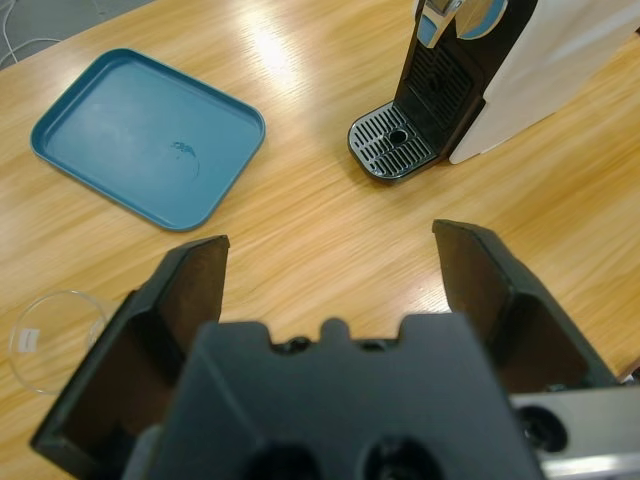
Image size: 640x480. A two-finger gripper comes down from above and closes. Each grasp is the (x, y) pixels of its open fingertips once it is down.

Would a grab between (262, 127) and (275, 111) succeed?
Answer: No

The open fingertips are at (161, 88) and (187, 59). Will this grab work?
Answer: Yes

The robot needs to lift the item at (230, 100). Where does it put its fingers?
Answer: [[185, 90], [198, 74]]

